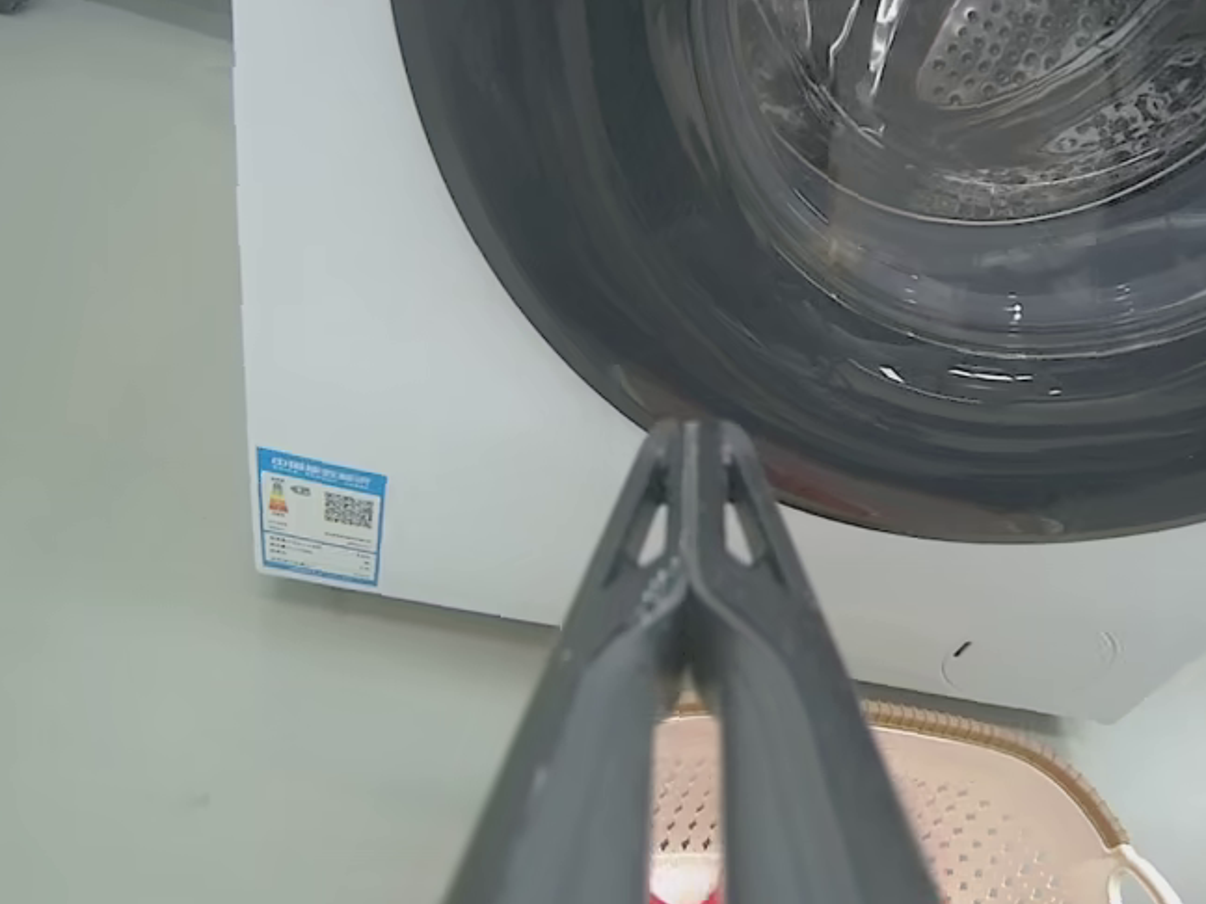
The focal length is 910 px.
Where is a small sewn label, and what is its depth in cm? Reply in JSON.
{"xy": [319, 497], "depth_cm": 49.6}
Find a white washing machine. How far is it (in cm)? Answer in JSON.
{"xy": [1039, 103], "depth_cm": 37.7}
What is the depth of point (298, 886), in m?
0.457
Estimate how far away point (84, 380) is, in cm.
61.1
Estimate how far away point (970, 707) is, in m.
0.660
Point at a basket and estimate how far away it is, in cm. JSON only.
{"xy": [1022, 841], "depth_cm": 47.7}
